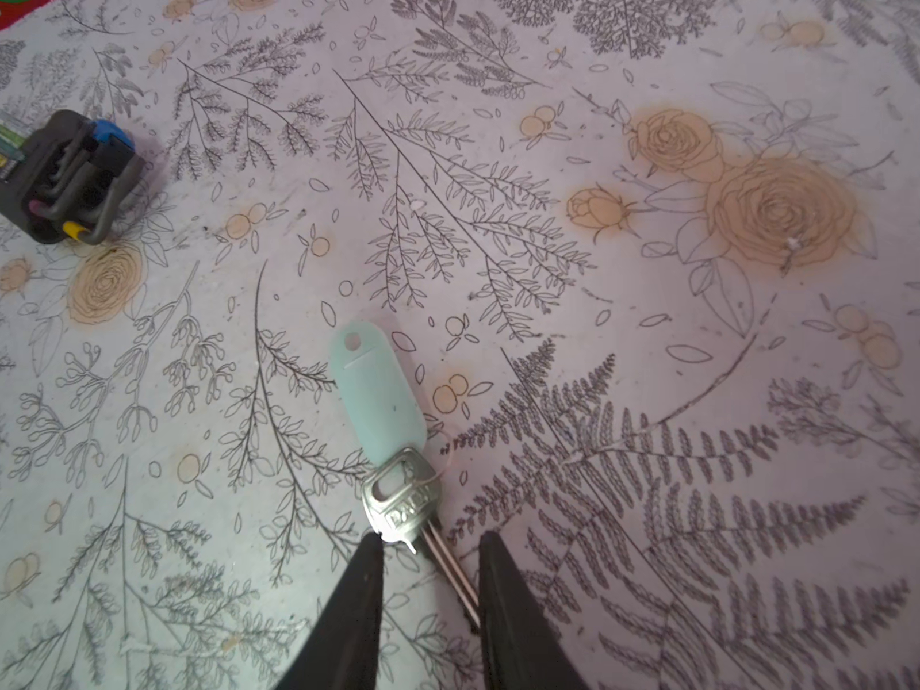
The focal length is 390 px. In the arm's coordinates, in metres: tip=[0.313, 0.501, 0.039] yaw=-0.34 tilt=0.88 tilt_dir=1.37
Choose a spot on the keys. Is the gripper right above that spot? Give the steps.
Keys: pixel (401, 505)
Where the gripper would land: (437, 549)
Offset right in the image ≈ -0.009 m
Offset up in the image ≈ 0.012 m
Image right, in the arm's axes = (cos(yaw), sin(yaw)) = (cos(-0.34), sin(-0.34)) = (0.943, -0.333)
Image up, in the arm's axes = (-sin(yaw), cos(yaw)) = (0.333, 0.943)
Move = offset right × image right + offset up × image up = -0.009 × (0.943, -0.333) + 0.012 × (0.333, 0.943) = (-0.004, 0.014) m
Goal = tip + move = (0.313, 0.501) + (-0.004, 0.014) = (0.309, 0.515) m
Length of the move = √((-0.004)² + 0.014²) = 0.015 m
Lined up (within 0.02 m)? 0.015 < 0.02, so yes
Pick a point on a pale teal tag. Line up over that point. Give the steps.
Pale teal tag: pixel (378, 394)
Where the gripper would land: (437, 549)
Offset right in the image ≈ -0.017 m
Offset up in the image ≈ 0.042 m
Image right, in the arm's axes = (cos(yaw), sin(yaw)) = (cos(-0.34), sin(-0.34)) = (0.943, -0.333)
Image up, in the arm's axes = (-sin(yaw), cos(yaw)) = (0.333, 0.943)
Move = offset right × image right + offset up × image up = -0.017 × (0.943, -0.333) + 0.042 × (0.333, 0.943) = (-0.002, 0.045) m
Goal = tip + move = (0.313, 0.501) + (-0.002, 0.045) = (0.311, 0.546) m
Length of the move = √((-0.002)² + 0.045²) = 0.045 m
Already lined up (within 0.02 m)? 0.045 ≥ 0.02, so no
